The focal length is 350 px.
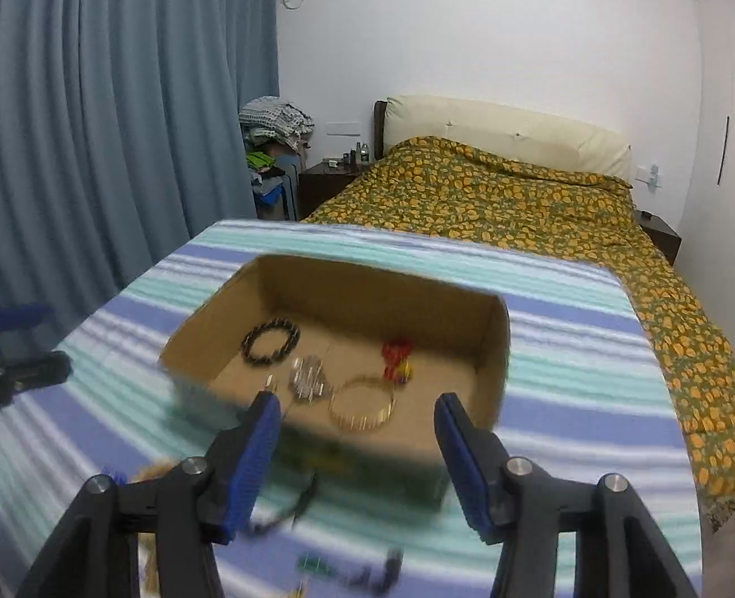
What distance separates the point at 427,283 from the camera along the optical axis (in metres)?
0.357

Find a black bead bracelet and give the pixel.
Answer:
(272, 342)

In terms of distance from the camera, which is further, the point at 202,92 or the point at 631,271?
the point at 202,92

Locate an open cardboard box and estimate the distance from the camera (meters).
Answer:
[379, 293], 0.384 meters

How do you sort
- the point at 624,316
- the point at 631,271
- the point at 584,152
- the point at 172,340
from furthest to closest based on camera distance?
the point at 584,152 → the point at 631,271 → the point at 624,316 → the point at 172,340

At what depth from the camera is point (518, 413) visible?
12.55 inches

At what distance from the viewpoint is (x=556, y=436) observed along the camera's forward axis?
0.949 feet

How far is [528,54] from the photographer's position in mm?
1597

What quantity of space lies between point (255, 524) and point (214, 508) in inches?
8.84

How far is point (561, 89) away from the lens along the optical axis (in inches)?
64.52

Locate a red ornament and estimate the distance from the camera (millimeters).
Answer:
[397, 359], 378 millimeters

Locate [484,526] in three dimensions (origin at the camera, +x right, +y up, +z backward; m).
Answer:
(0.028, -0.052, -0.064)

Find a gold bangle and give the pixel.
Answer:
[362,401]

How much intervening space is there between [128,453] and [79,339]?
26.9 cm

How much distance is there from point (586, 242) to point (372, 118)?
161.5cm

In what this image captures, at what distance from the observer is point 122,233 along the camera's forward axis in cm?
122.2

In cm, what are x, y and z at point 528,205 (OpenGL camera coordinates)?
(85.7, 50.0, -165.5)

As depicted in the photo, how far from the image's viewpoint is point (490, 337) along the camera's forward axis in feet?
1.111

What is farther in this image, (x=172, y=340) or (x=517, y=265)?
(x=517, y=265)

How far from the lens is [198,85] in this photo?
1.369 metres

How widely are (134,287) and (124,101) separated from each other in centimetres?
117.6
